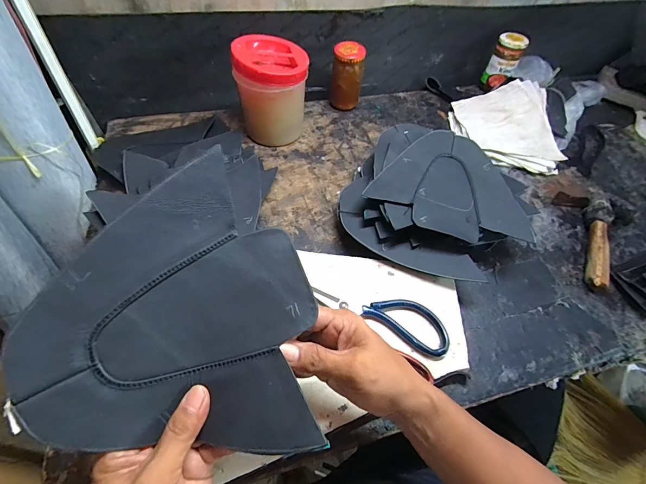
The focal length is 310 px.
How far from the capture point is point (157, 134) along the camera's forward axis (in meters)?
0.57

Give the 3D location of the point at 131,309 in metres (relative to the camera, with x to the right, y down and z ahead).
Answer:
(-0.132, 0.046, 0.215)

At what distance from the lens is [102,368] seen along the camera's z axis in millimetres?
202

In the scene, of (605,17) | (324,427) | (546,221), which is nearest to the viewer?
(324,427)

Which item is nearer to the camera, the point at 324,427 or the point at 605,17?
the point at 324,427

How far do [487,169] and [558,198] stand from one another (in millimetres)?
165

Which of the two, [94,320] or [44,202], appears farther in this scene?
[44,202]

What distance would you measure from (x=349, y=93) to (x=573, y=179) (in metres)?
0.46

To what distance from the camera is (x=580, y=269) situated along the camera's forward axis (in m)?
0.46

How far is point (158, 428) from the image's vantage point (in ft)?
0.70

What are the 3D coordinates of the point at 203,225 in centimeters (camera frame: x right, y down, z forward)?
(-9.1, -1.3, 23.8)

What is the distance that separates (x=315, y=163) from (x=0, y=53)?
414 mm

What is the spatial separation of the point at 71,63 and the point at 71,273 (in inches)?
23.22

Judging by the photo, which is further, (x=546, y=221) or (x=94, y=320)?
(x=546, y=221)

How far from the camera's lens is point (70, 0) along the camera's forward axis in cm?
49.9

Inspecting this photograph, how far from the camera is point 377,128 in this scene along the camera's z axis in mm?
635

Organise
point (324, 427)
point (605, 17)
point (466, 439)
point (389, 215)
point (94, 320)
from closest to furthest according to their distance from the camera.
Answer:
point (94, 320) < point (466, 439) < point (324, 427) < point (389, 215) < point (605, 17)

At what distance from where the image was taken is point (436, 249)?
42.3 centimetres

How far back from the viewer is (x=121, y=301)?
21.2 centimetres

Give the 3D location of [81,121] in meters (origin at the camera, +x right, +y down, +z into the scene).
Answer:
(-0.394, -0.197, 0.508)

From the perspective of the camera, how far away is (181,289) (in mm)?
229

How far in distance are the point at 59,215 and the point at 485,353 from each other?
2.030 ft

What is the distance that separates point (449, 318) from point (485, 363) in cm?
6.7
